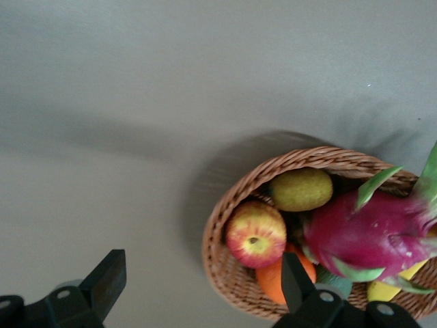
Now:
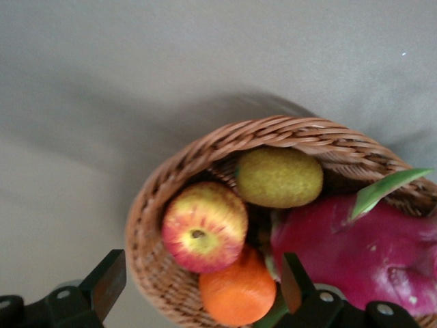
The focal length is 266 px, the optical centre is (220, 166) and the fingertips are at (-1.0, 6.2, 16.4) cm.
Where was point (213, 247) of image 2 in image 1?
[266, 247]
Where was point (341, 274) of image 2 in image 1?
[357, 246]
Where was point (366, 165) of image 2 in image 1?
[359, 170]
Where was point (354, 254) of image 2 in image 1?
[363, 232]
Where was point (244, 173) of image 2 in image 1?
[278, 191]
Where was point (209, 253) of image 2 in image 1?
[264, 251]
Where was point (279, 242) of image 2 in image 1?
[311, 234]
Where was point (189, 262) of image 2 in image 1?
[251, 261]
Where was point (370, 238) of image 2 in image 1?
[372, 219]
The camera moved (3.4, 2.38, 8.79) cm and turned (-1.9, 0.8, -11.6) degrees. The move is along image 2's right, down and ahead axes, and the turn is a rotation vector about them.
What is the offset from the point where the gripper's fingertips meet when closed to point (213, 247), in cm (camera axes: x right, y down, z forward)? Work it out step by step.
Match in image 1: (266, 247)
Lens distortion: small
Corrected for the turn = (266, 247) rotated by (1.9, -0.8, 11.6) degrees = (246, 244)
Shift in x = 246 − 213 = 33 px
Pixels from centre = 246 − 220 = 26 px
Depth = (focal length × move right − pixels from centre × move ahead) / shift = (266 × 3.4 − 26 × 8.79) / 33 = (904.4 − 228.54) / 33 = 675.86 / 33 = 20.5 cm
Right of the camera = (x − centre x) × depth / focal length = (213 − 220) × 20.5 / 266 = -0.5 cm
Down from the camera = (y − centre y) × depth / focal length = (247 − 166) × 20.5 / 266 = 6.2 cm
From the fingertips = (right, down, depth) − fingertips = (-0.5, 6.2, 20.5) − (-1.0, 6.2, 16.4) = (0.5, 0.0, 4.1) cm
If I closed now, would that point be between the fingertips? no
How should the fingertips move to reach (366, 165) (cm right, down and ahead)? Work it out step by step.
Match in image 1: (359, 170)
Lens distortion: small
Corrected for the turn = (359, 170) rotated by (1.9, -0.8, 11.6) degrees = (351, 188)
Shift in y = 188 − 165 = 23 px
Pixels from centre = 188 − 166 = 22 px
Depth = (focal length × move down − pixels from centre × move ahead) / shift = (266 × 2.38 − 22 × 8.79) / 23 = (633.08 − 193.38) / 23 = 439.7 / 23 = 19.1 cm
Right of the camera = (x − centre x) × depth / focal length = (366 − 220) × 19.1 / 266 = 10.5 cm
Down from the camera = (y − centre y) × depth / focal length = (165 − 166) × 19.1 / 266 = -0.1 cm
From the fingertips = (right, down, depth) − fingertips = (10.5, -0.1, 19.1) − (-1.0, 6.2, 16.4) = (11.5, -6.3, 2.7) cm
If I closed now, would that point be between the fingertips? no
